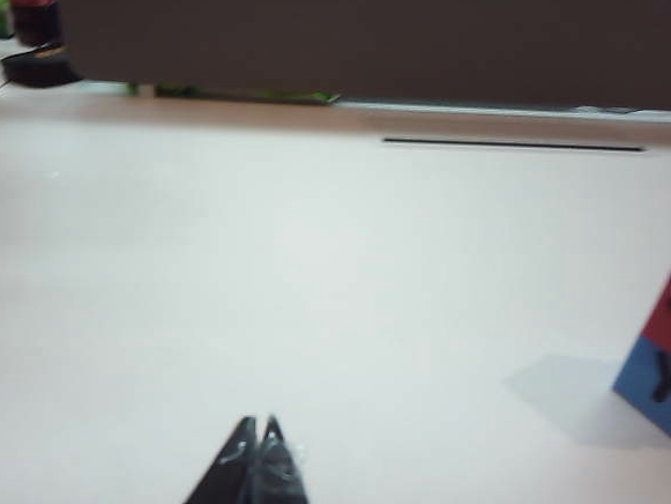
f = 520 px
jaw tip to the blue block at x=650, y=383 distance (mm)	299
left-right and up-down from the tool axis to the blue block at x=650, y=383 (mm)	205 right / 148 down
